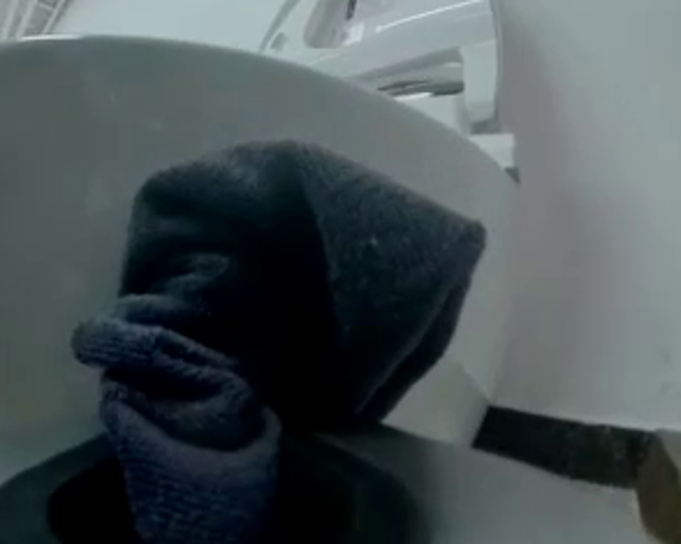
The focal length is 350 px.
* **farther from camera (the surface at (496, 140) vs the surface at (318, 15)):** The surface at (318, 15).
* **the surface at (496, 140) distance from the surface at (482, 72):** 9.1 centimetres.
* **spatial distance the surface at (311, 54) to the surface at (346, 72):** 7.1 centimetres.
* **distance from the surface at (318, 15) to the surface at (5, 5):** 360.4 centimetres.
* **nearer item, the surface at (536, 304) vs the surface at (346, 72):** The surface at (346, 72).
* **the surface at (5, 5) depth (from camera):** 160.0 centimetres.
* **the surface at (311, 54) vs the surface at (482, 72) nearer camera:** The surface at (482, 72).
